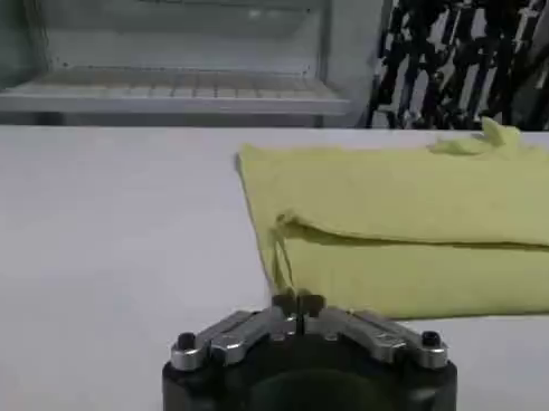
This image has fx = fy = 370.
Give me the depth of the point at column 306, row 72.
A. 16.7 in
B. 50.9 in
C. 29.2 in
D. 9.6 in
B
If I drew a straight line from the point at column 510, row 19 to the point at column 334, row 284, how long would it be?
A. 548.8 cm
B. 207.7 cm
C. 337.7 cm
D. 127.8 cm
D
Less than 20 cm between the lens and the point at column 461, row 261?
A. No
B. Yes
A
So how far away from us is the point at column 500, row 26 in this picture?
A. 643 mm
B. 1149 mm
B
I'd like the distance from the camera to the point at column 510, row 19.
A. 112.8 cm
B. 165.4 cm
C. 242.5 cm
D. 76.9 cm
A
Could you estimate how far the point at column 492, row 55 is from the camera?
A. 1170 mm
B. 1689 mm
A
